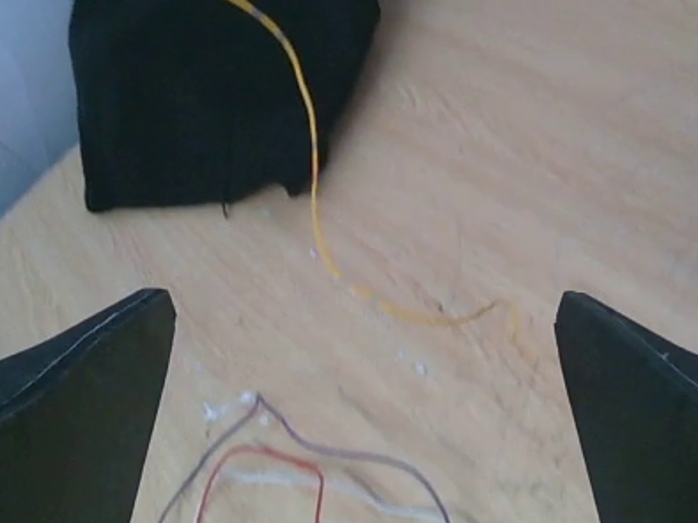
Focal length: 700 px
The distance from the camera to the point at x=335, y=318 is 47.8 cm.
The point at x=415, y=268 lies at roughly 46.9 cm from the camera.
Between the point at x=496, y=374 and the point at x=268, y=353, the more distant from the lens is the point at x=268, y=353.
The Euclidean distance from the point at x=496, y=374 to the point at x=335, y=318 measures 12.3 cm.
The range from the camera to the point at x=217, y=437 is 47.3 cm.
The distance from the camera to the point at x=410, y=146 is 52.6 cm.
